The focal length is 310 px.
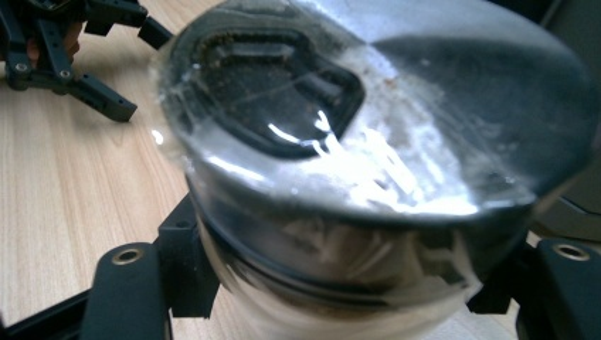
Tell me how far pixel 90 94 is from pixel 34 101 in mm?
76

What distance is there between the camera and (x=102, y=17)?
25.5 centimetres

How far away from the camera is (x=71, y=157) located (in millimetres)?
225

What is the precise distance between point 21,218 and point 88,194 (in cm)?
3.8

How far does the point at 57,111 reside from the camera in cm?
25.5

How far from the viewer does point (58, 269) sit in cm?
17.2

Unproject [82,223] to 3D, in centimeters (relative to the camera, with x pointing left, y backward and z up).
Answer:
(13.6, -19.2, -3.4)

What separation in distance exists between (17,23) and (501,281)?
332 millimetres

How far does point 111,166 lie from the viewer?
222mm

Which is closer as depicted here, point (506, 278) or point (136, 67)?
point (506, 278)

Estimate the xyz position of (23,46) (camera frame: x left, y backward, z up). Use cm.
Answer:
(20.1, -22.3, 9.0)

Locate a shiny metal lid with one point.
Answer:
(369, 121)

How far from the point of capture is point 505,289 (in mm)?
73

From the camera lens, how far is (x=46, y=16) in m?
0.235

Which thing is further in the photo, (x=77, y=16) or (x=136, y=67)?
(x=136, y=67)

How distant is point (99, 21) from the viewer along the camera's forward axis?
0.860 feet

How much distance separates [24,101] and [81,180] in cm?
11.5

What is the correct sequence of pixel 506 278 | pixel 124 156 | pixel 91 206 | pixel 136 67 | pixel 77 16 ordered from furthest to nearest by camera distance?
pixel 136 67 > pixel 77 16 > pixel 124 156 > pixel 91 206 > pixel 506 278
